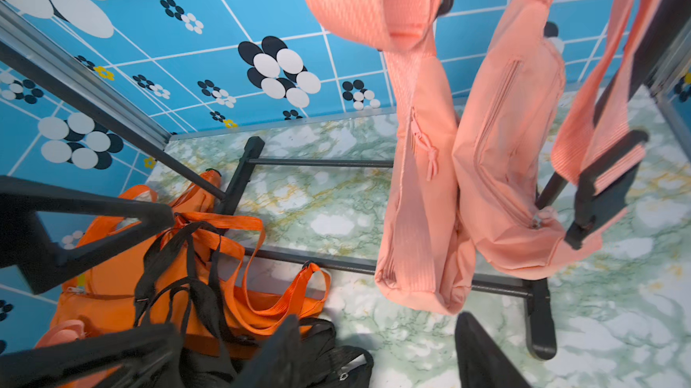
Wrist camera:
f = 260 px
Compared to the strap seen at (x=585, y=141), is the black buckle seen at (x=596, y=208) down or up on screen?
down

To come in line with the gripper, should the black buckle seen at (x=596, y=208) be moved right or left in this photo?
left

Lateral alignment with the strap seen at (x=585, y=141): which direction should the gripper move?
right

